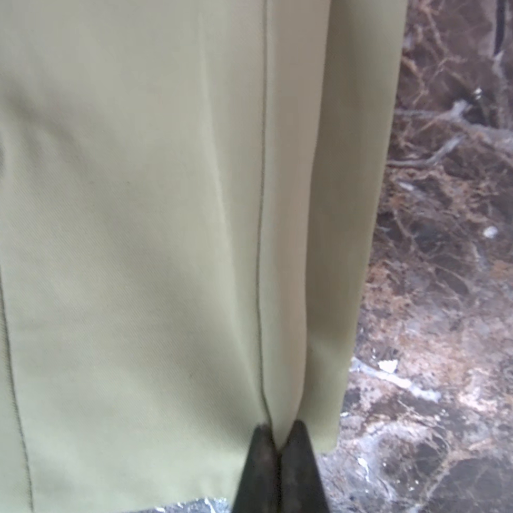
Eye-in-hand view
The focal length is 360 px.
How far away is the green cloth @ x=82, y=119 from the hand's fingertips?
10.1 cm
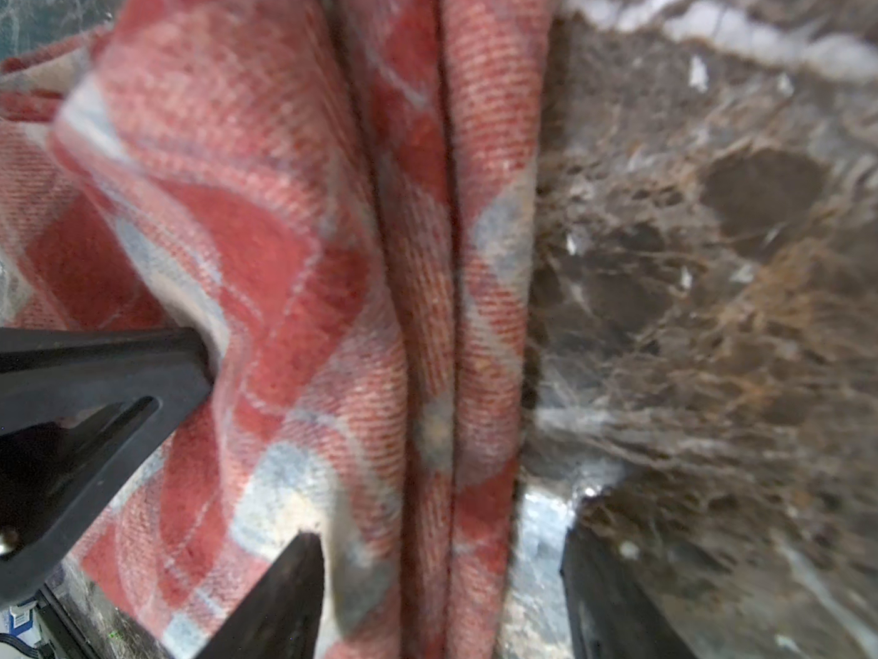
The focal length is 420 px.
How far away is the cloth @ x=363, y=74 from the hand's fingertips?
9.7 cm
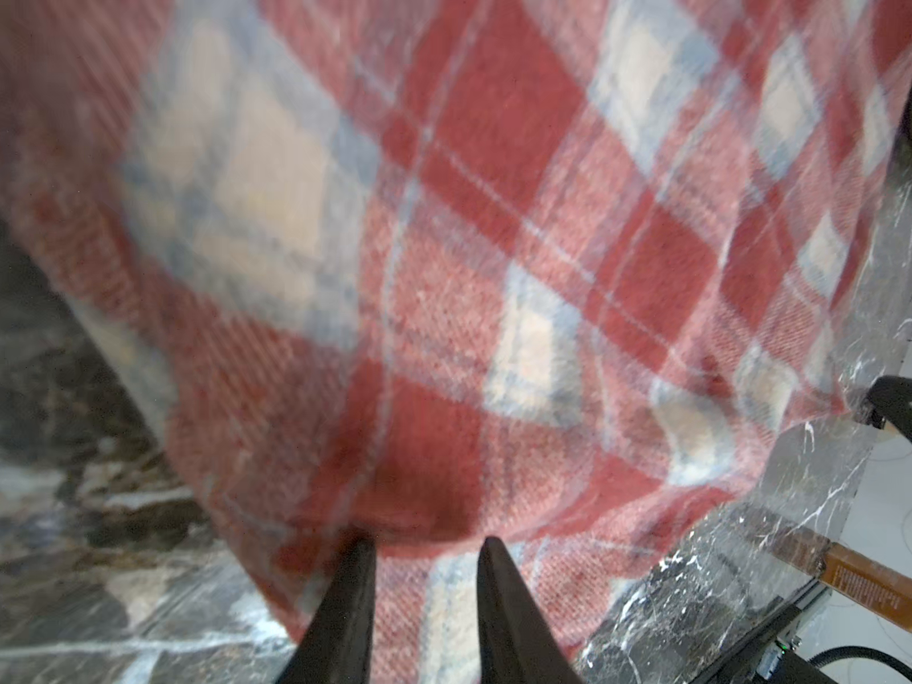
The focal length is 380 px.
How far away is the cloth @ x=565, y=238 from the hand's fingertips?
8.6 cm
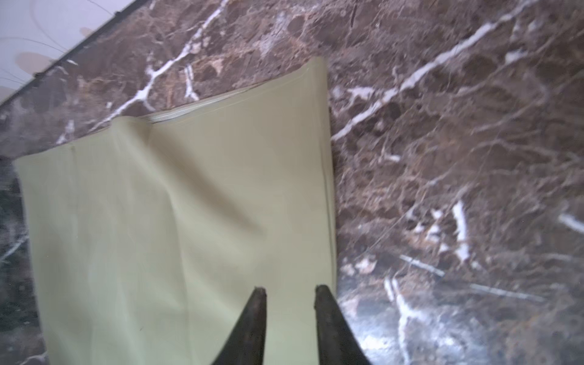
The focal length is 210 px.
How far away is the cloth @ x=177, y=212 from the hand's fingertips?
18.0 cm
